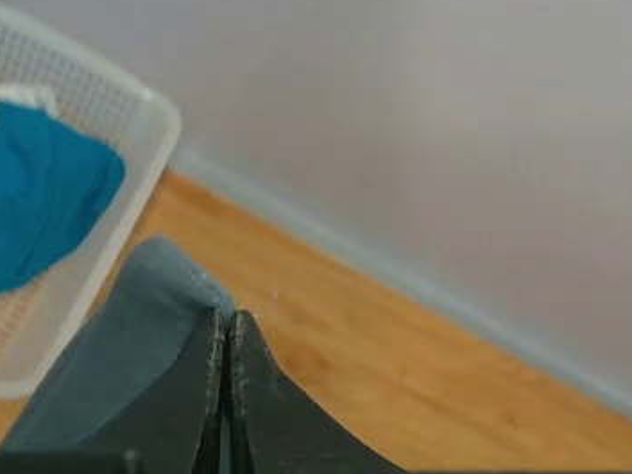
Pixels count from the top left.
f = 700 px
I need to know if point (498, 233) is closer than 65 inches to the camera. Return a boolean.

True

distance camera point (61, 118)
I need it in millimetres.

Around 715 millimetres.

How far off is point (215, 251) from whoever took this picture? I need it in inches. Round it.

The camera is 30 inches from point (215, 251).

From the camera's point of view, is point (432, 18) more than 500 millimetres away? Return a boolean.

True

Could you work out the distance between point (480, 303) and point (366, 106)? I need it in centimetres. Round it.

About 32 centimetres, straight-line.

